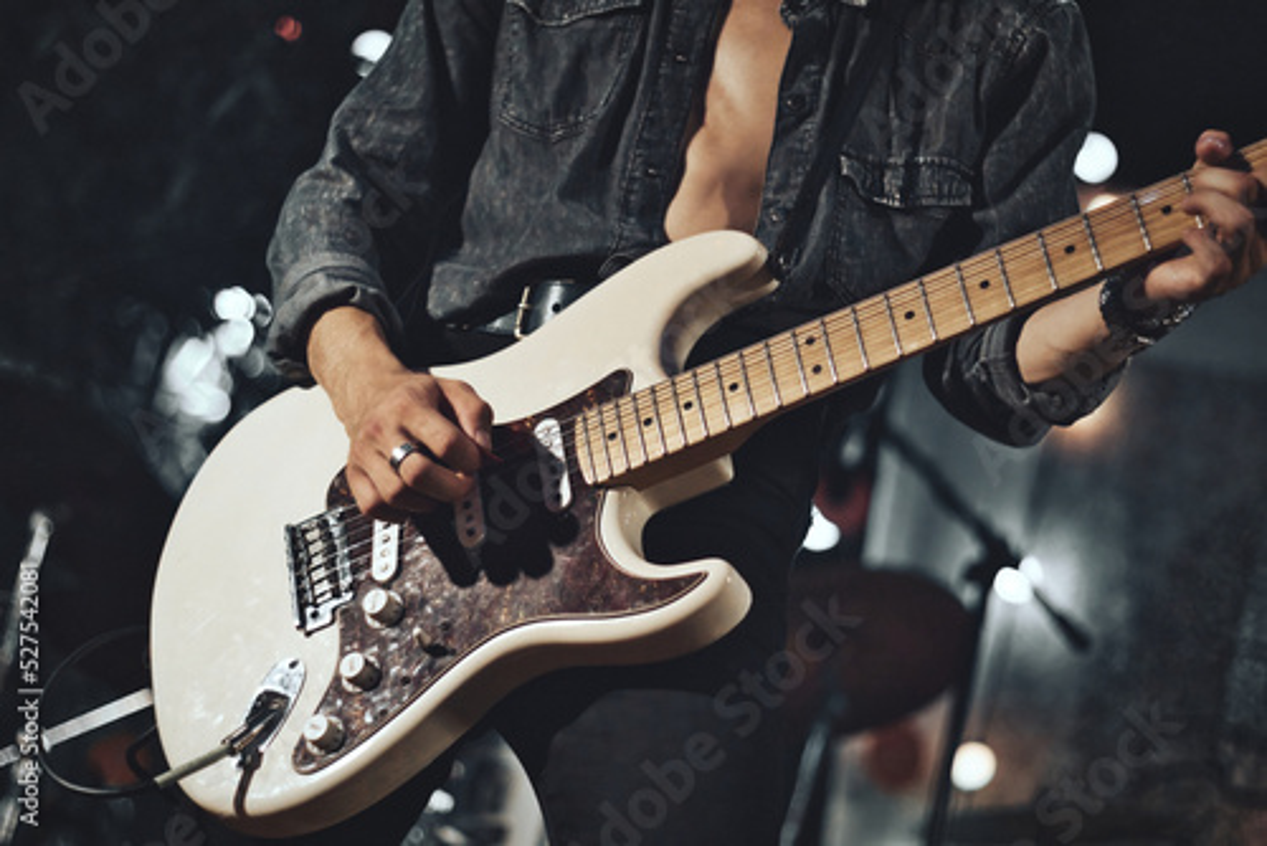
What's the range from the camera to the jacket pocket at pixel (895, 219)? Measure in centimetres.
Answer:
~98.0 centimetres
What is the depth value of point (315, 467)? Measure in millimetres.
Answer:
~936 millimetres
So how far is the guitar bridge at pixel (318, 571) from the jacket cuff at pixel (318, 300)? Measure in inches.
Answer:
~7.3 inches
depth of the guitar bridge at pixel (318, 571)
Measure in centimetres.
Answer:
~89.0 centimetres
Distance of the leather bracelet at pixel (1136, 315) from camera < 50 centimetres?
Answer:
no
